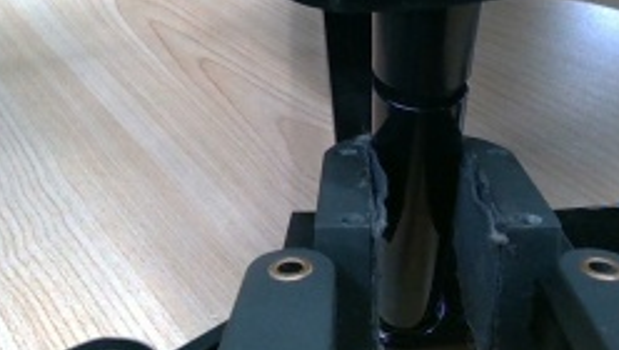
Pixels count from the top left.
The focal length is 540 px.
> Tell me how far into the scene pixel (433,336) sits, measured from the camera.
4.2 in
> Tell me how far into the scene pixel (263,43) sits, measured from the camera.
10.0 in
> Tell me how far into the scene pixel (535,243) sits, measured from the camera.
2.8 in
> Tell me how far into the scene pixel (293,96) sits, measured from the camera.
8.7 in
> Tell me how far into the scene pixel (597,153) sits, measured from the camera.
7.3 in
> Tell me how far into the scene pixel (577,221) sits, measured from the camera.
5.8 in
